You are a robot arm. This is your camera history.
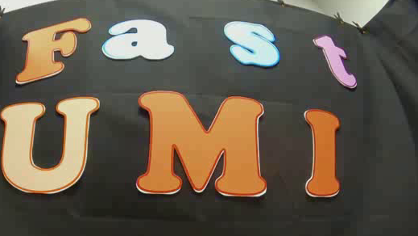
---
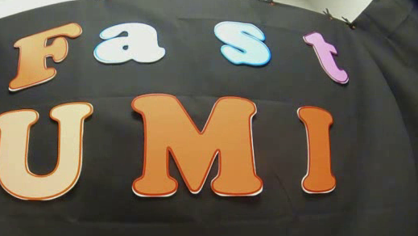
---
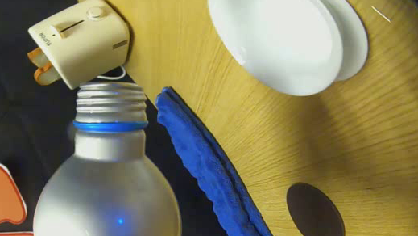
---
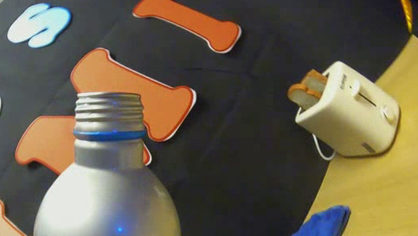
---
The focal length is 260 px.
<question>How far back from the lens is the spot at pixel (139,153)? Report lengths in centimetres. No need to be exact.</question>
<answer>It's about 10 cm away.</answer>
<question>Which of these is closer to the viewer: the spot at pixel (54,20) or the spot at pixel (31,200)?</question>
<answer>I'd say the spot at pixel (31,200).</answer>
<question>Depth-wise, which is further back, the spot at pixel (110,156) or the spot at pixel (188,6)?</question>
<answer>The spot at pixel (188,6) lies farther out.</answer>
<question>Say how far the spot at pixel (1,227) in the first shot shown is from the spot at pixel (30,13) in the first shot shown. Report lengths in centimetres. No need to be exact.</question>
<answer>Straight line: 91 cm.</answer>
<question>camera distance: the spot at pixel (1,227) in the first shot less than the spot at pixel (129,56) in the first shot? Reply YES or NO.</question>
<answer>YES</answer>
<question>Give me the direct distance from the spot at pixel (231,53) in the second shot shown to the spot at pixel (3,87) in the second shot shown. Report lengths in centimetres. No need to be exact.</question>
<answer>It's about 77 cm.</answer>
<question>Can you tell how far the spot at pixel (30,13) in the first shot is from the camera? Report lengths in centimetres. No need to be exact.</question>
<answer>Roughly 78 cm.</answer>
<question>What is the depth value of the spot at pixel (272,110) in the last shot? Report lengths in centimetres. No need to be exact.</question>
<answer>About 65 cm from the camera.</answer>
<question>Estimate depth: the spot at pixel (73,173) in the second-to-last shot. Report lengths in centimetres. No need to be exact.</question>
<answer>Estimated at 8 cm.</answer>
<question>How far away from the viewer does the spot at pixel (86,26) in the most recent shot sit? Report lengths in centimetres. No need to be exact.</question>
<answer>It's about 69 cm away.</answer>
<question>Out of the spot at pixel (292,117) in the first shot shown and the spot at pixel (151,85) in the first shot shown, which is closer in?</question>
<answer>It's the spot at pixel (151,85) in the first shot shown.</answer>
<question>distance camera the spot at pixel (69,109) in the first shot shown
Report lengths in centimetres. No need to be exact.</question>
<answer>Its depth is about 65 cm.</answer>
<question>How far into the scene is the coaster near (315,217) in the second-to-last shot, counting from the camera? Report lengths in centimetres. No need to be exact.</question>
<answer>27 cm, roughly.</answer>
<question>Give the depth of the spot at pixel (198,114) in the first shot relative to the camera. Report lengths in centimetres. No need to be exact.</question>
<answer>About 75 cm.</answer>
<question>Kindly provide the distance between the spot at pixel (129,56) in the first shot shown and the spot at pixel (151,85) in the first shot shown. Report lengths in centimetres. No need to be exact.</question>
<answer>13 cm or so.</answer>
